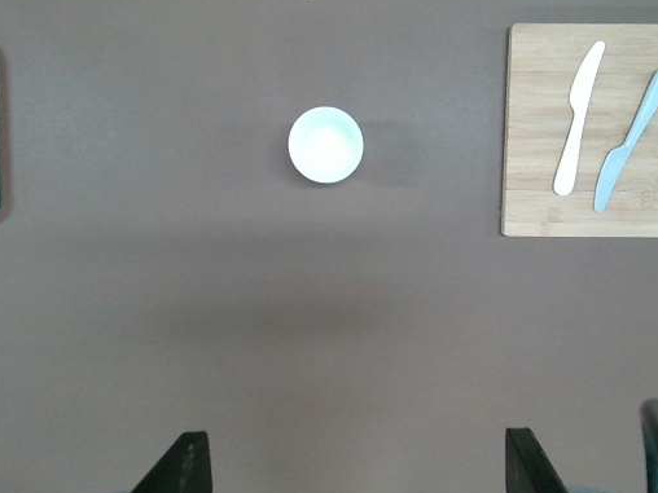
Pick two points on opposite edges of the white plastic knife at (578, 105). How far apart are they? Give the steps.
Real size ≈ 16.8 cm
Endpoints: (559, 194), (592, 45)
Apparent size = √((592 − 559)² + (194 − 45)²) = 153 px
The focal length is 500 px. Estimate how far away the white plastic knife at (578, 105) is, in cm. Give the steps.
Depth = focal length × real size / apparent size = 500 × 16.8 / 153 = 54.9 cm
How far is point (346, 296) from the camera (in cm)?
61.8
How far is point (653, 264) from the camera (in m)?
0.607
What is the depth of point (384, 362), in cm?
63.1
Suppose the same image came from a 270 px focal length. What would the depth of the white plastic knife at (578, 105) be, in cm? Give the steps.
Depth = focal length × real size / apparent size = 270 × 16.8 / 153 = 29.6 cm
